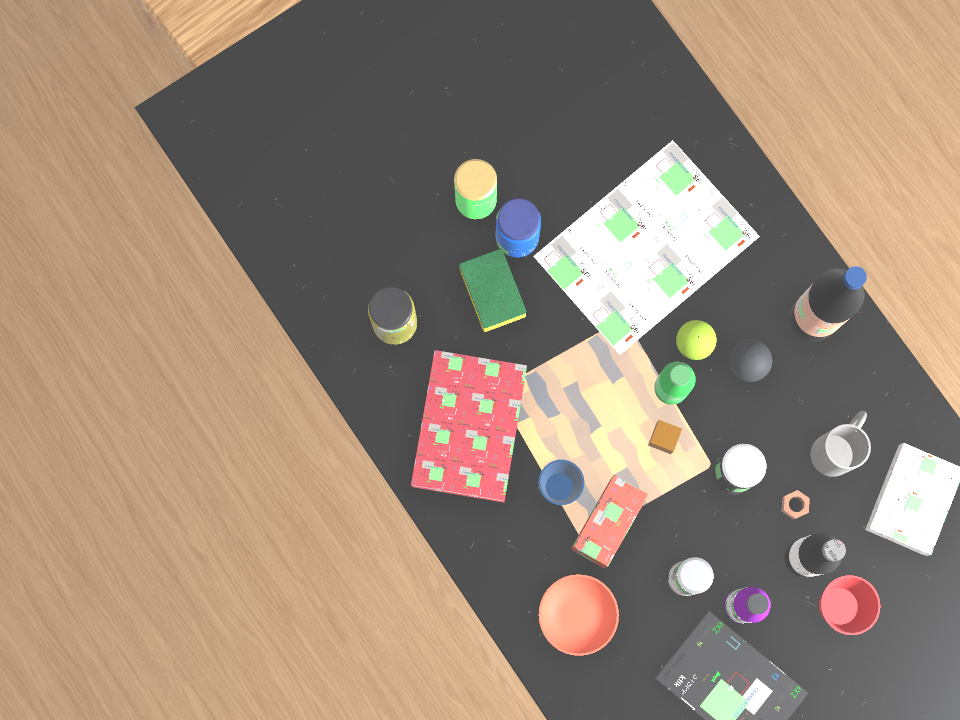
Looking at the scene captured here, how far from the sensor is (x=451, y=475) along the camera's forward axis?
252.7cm

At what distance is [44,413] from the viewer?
3270 mm

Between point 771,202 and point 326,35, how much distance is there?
77.3 cm

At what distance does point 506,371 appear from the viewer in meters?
2.554

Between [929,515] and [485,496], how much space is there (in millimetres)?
682

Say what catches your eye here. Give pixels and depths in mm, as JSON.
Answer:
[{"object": "sponge", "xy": [492, 290], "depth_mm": 2576}]

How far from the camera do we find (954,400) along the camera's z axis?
3.269 metres

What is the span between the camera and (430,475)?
8.292 feet

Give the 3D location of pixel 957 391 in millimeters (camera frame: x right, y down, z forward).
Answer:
(952, 63, 3272)

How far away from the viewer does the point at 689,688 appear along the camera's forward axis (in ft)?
8.187

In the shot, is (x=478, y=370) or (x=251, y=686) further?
(x=251, y=686)

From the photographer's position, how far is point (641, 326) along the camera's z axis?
2.601 metres

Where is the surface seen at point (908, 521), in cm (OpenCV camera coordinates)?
(65.7, 24.8, 251.7)

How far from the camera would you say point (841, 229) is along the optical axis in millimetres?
3328

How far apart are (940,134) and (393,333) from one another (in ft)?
4.728

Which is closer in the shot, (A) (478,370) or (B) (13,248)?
(A) (478,370)

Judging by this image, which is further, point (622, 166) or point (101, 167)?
point (101, 167)

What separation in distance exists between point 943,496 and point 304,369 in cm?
132.2
